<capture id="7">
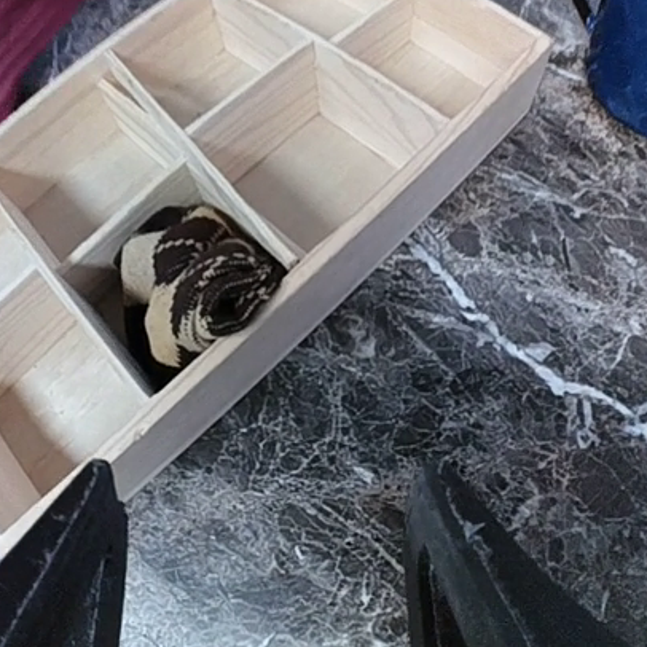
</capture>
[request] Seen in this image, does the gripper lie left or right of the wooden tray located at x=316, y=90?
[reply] left
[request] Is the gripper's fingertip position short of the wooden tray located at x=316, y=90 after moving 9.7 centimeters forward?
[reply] yes
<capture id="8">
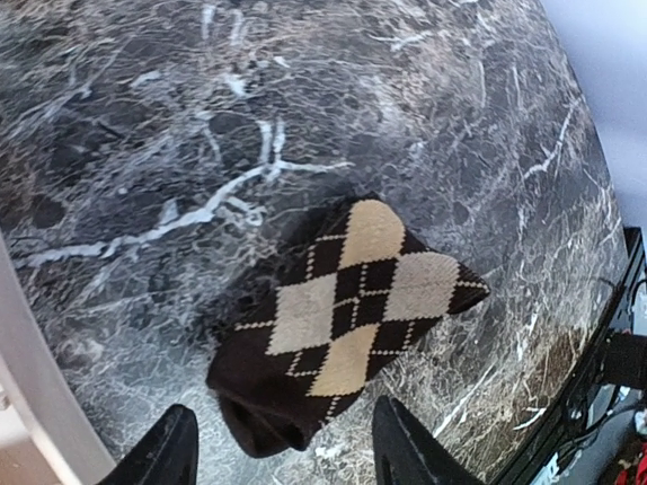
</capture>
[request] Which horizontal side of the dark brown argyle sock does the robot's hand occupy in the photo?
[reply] left
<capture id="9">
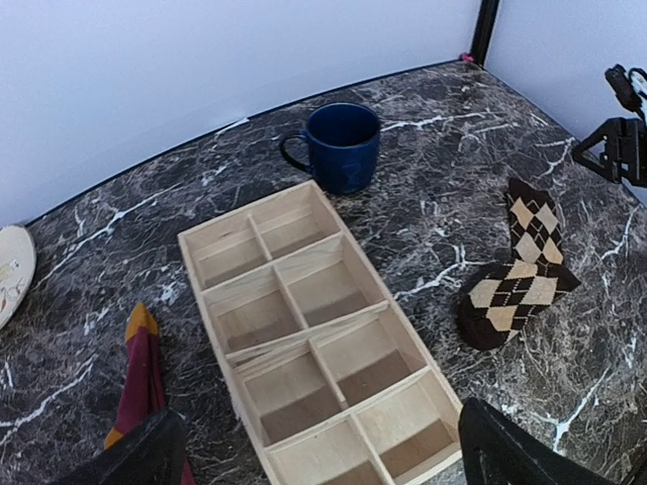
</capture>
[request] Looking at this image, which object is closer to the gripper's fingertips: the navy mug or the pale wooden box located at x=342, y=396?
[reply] pale wooden box
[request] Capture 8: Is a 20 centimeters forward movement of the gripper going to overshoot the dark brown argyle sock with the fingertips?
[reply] yes
